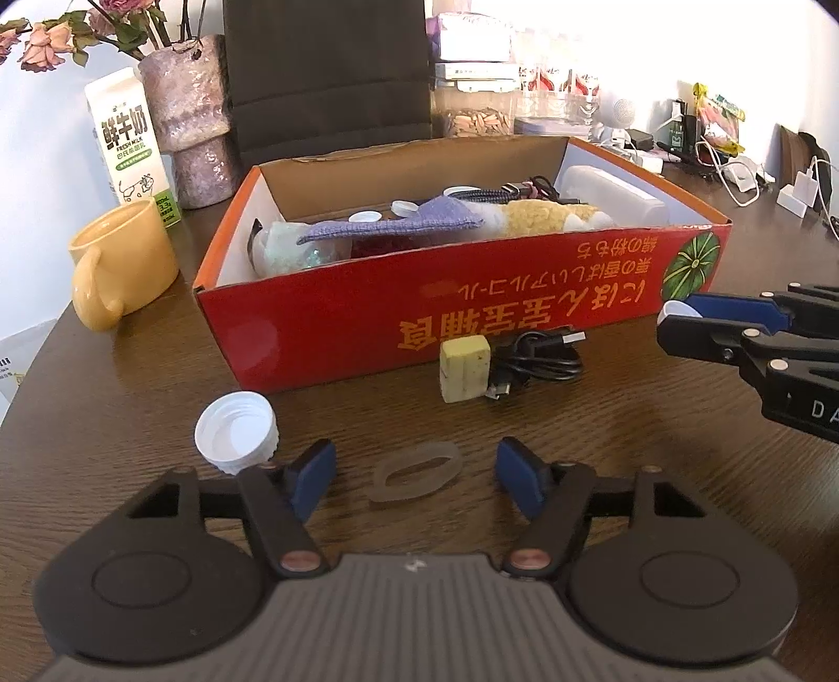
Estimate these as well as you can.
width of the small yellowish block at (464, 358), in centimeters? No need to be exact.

2 centimeters

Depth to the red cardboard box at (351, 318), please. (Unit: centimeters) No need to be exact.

18 centimeters

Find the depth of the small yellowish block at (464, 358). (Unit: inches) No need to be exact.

7 inches

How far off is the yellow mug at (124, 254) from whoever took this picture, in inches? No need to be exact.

10 inches

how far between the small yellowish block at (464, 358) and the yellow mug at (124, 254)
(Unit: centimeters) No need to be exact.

28 centimeters

